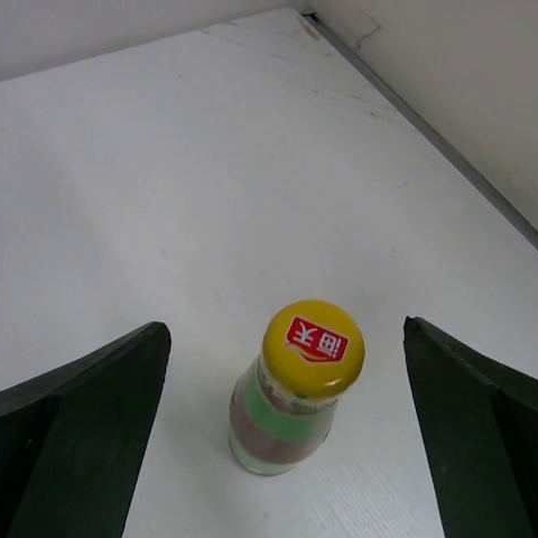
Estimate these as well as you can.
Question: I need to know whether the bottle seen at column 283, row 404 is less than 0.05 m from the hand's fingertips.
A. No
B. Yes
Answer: B

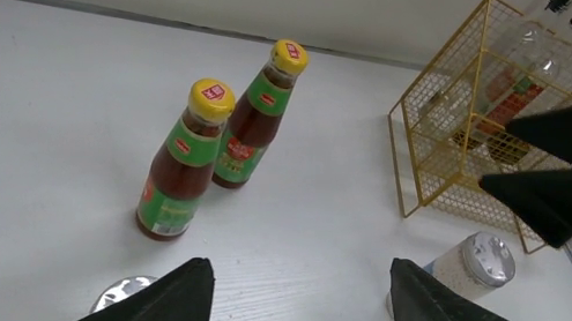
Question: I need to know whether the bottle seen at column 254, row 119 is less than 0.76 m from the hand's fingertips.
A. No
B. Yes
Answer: B

